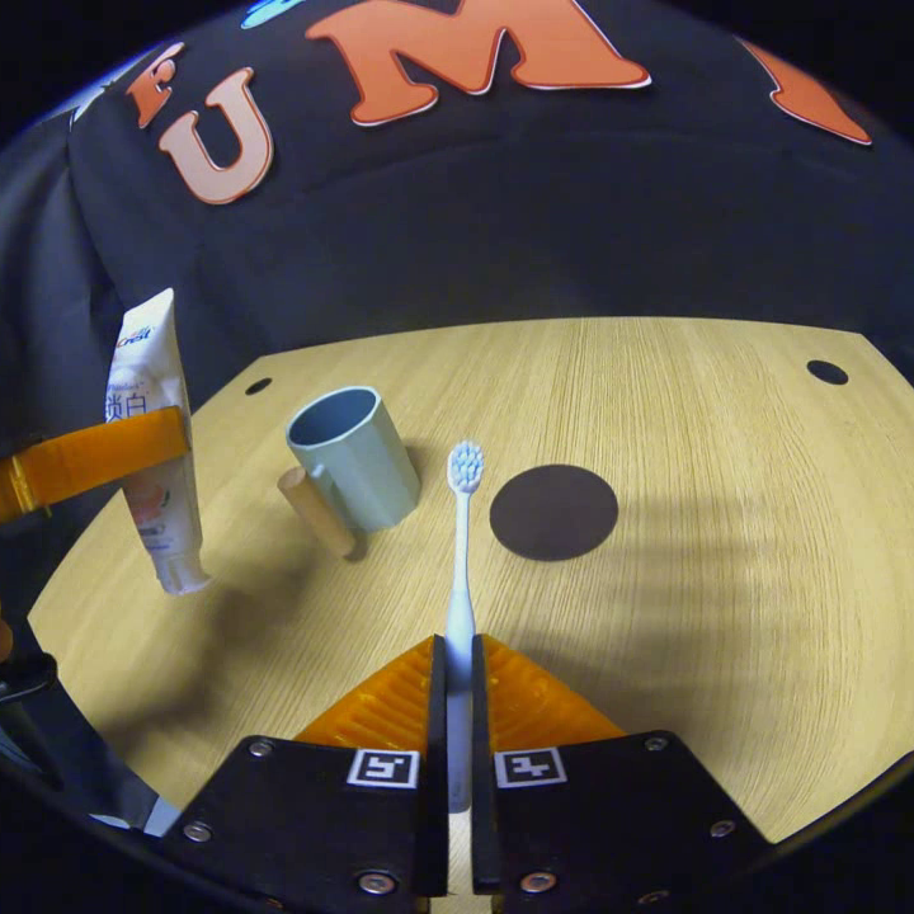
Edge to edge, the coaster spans 3 inches.
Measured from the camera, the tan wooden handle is 9 inches away.
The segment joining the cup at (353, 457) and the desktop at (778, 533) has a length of 11 inches.
